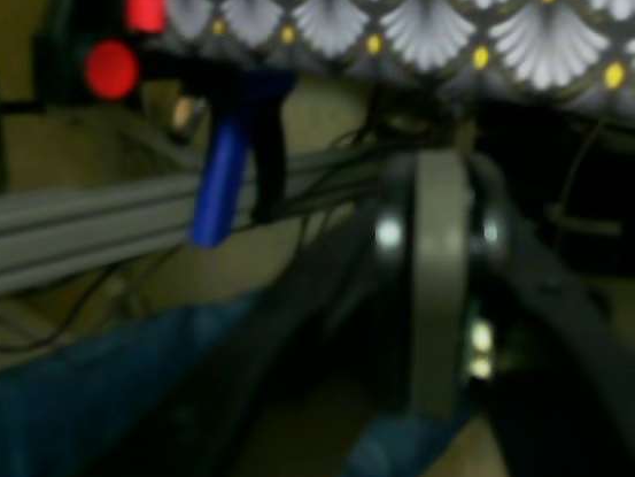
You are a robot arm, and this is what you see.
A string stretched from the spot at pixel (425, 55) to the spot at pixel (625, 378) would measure 0.142 meters.
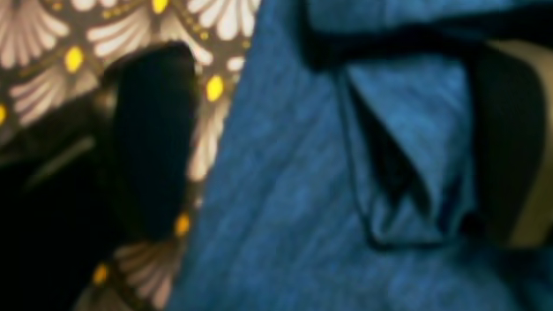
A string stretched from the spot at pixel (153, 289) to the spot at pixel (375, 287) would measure 0.070 meters.
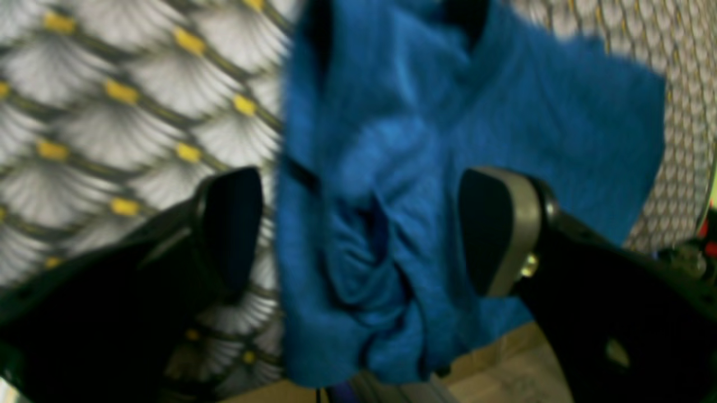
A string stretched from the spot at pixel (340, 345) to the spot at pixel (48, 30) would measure 0.147 meters.
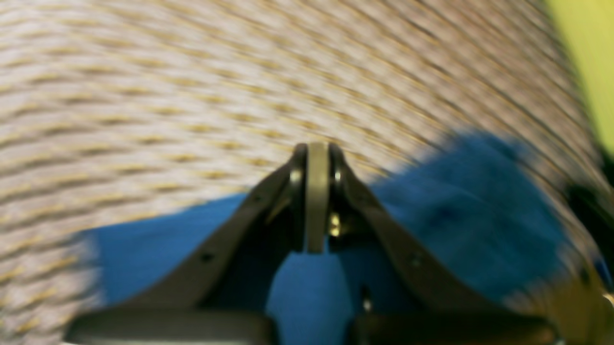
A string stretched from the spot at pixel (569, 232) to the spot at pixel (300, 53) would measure 0.369 meters.
